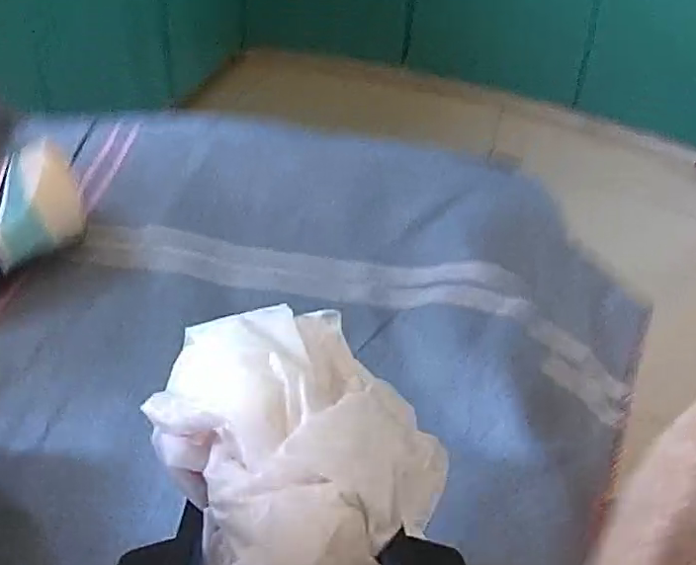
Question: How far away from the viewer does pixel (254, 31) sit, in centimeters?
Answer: 147.5 cm.

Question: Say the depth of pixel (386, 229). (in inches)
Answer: Roughly 11.4 in from the viewpoint.

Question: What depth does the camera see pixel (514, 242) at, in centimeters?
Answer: Depth: 28.3 cm.

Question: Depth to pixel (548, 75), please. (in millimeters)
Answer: 1347 mm.

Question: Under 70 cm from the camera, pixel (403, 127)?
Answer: no

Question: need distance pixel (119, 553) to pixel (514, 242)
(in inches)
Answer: approx 8.5 in

